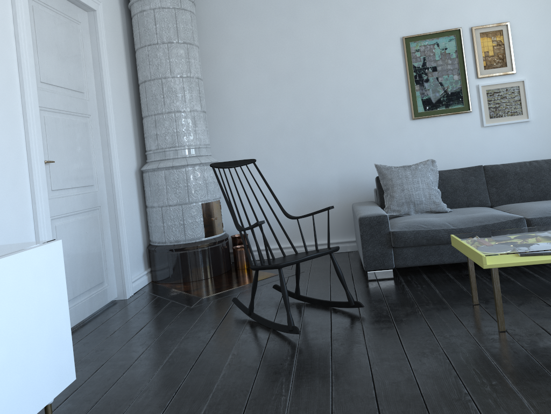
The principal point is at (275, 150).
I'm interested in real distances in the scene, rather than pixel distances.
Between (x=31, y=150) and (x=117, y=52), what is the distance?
1675 millimetres

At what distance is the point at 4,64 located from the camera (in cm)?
269

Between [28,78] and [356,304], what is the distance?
2404mm

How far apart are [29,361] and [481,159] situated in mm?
4069

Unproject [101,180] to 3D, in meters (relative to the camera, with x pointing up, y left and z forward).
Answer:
(-0.24, 1.39, 3.79)

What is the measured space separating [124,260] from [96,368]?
142cm

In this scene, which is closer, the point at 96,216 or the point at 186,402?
the point at 186,402

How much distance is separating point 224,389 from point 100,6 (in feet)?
10.4

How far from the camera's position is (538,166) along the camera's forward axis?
4.12 metres

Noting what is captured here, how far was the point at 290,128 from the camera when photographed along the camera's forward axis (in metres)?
4.75

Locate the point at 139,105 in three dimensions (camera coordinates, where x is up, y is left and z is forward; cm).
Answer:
(44, 132, 460)

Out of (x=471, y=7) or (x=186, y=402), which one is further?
(x=471, y=7)

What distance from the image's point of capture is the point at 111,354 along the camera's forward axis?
2645mm

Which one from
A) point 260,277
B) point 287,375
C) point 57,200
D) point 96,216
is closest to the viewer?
point 287,375

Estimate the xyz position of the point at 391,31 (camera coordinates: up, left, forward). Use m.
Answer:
(1.16, -1.14, 4.65)

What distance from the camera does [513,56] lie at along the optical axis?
4.50m

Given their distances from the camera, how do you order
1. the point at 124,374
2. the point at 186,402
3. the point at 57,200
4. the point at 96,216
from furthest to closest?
the point at 96,216
the point at 57,200
the point at 124,374
the point at 186,402

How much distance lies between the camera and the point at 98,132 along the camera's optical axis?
3821 mm

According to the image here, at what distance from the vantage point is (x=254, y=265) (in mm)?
2947

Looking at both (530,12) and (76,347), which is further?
(530,12)

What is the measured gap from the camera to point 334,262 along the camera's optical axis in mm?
2932

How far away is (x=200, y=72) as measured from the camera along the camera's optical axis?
14.8 feet

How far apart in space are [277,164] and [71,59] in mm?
2135
